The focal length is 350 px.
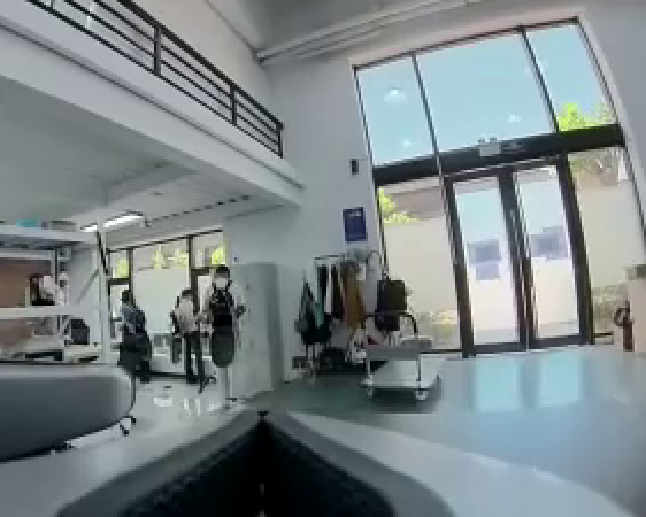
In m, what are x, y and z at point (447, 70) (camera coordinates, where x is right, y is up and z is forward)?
(1.996, 2.863, 4.885)

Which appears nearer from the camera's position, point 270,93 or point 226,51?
point 226,51

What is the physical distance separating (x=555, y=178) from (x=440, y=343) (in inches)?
109.82

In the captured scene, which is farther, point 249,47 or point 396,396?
point 249,47

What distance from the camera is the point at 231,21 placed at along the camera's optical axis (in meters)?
4.36

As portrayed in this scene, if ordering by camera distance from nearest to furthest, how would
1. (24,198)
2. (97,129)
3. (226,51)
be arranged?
(97,129), (24,198), (226,51)

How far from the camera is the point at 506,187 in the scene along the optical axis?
15.159 feet

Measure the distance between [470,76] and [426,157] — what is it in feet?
4.85

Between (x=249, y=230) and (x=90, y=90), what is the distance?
3654mm

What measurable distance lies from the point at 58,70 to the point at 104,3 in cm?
114.4

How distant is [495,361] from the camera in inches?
168.15

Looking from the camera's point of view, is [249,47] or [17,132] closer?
[17,132]

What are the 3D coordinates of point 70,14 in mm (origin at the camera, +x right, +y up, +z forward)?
(-1999, 1993, 1958)

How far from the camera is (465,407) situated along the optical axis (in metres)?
2.98

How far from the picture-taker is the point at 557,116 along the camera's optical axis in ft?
14.32

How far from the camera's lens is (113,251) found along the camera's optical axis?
637.0 cm

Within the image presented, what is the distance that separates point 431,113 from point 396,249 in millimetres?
2103

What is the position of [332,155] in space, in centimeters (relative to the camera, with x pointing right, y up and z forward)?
(15.9, 153.0, 502.0)

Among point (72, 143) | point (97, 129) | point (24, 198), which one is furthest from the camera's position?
point (24, 198)

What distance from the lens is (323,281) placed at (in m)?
4.57

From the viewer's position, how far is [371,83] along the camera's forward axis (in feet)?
17.07

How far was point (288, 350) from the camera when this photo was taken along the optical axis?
499.0 cm

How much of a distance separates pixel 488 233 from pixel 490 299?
906mm
